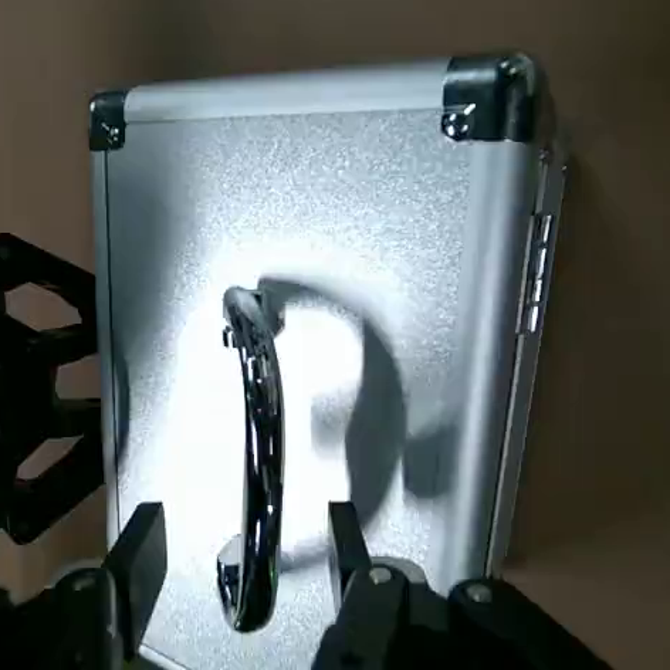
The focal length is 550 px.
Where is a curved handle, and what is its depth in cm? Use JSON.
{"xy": [256, 443], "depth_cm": 15.8}
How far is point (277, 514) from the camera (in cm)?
16.0
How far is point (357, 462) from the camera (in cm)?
17.6
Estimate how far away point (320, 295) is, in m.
0.170
